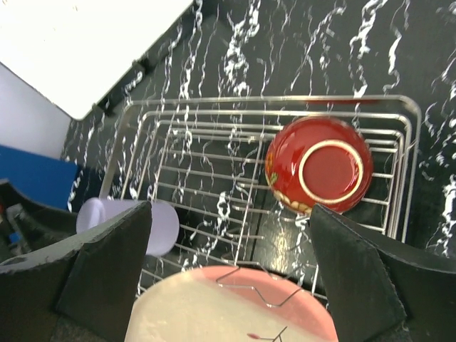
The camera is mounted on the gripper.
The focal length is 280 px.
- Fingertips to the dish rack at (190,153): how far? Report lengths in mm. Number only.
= 367
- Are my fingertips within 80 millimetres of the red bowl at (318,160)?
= no
